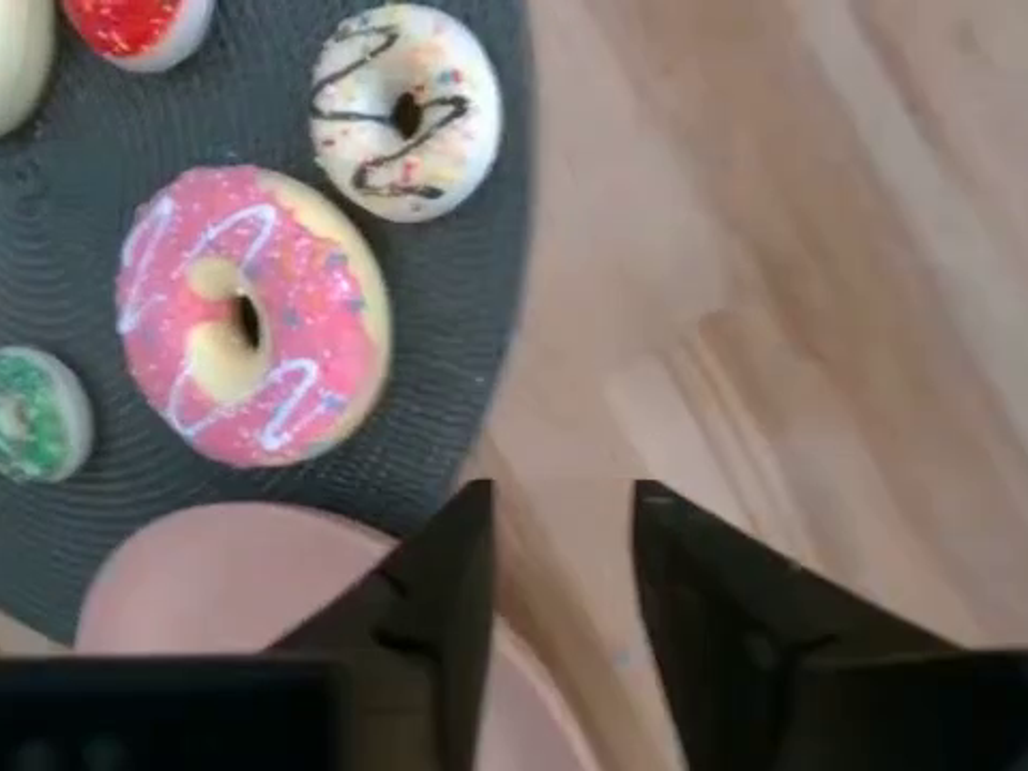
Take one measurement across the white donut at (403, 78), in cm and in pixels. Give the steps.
Actual size ≈ 4.7 cm
Opposite edges: (311, 113), (502, 113)
Size in pixels = 502 - 311 = 191 px
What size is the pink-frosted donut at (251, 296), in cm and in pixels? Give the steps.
Actual size ≈ 7.8 cm
Opposite edges: (254, 168), (254, 465)
Size in pixels = 465 - 168 = 297 px
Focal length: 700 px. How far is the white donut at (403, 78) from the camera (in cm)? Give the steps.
Depth = focal length * actual size / size in pixels = 700 * 4.7 / 191 = 17.2 cm
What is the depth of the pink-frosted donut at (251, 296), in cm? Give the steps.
Depth = focal length * actual size / size in pixels = 700 * 7.8 / 297 = 18.4 cm
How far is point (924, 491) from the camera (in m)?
0.16
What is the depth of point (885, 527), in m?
0.16
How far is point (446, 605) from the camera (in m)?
0.07
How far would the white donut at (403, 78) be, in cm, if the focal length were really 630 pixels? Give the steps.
Depth = focal length * actual size / size in pixels = 630 * 4.7 / 191 = 15.5 cm
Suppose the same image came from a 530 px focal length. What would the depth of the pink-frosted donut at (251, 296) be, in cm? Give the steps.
Depth = focal length * actual size / size in pixels = 530 * 7.8 / 297 = 13.9 cm
